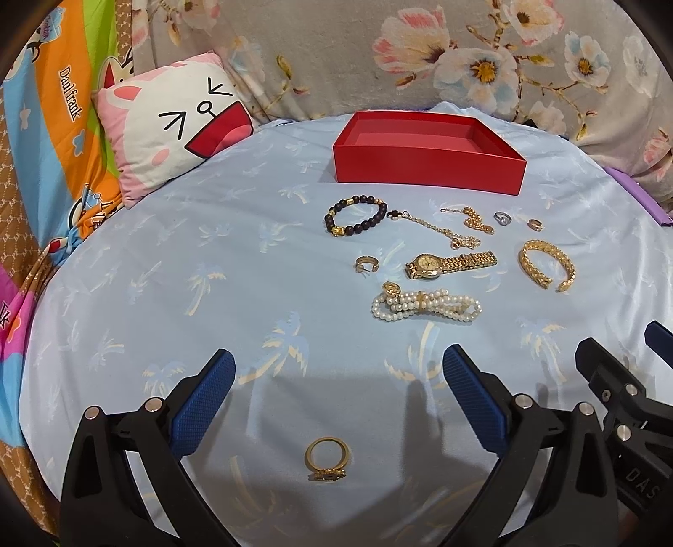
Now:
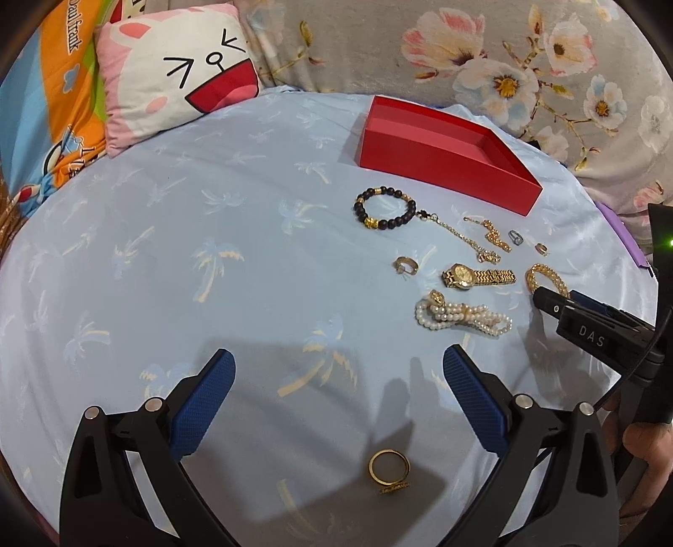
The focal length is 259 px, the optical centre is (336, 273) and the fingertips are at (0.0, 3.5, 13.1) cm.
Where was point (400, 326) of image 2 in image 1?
[355, 320]
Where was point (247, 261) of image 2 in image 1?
[229, 279]
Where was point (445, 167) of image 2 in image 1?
[424, 165]
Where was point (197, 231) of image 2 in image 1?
[193, 259]
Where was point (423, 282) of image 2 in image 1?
[385, 277]
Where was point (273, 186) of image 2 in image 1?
[257, 213]
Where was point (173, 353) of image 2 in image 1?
[168, 354]
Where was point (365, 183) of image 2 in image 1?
[340, 196]
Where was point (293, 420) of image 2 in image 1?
[248, 405]
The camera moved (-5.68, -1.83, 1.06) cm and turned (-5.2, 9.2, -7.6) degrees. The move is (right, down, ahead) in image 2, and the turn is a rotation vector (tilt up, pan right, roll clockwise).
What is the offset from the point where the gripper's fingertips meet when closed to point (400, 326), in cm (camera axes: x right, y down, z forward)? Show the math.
Same point in image 1: (355, 320)
Lens distortion: small
With the camera's turn undone = (355, 320) rotated by (5.2, -9.2, 7.6) degrees = (309, 295)
Disparity in x = 309 − 400 = -91 px
Pixels from centre = 309 − 336 = -27 px
Depth = (focal length × move right − pixels from centre × move ahead) / disparity = (259 × (-5.68) − (-27) × 1.06) / (-91) = (-1471.12 − (-28.62)) / (-91) = -1442.5 / (-91) = 15.9 cm
Right of the camera ≈ 4.0 cm
Down from the camera ≈ 3.4 cm
Offset = (right, down, depth) − fingertips = (4.0, 3.4, 15.9) − (0.0, 3.5, 13.1) = (4.0, -0.1, 2.8) cm
Between the fingers? no
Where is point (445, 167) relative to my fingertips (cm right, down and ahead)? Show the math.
Same point in image 1: (424, 165)
Lens distortion: too large to triangulate
Depth by eye ≈ 26.2 cm
Right of the camera ≈ 12.5 cm
Down from the camera ≈ -12.1 cm
Offset = (right, down, depth) − fingertips = (12.5, -12.1, 26.2) − (0.0, 3.5, 13.1) = (12.5, -15.6, 13.1) cm
Between the fingers? no
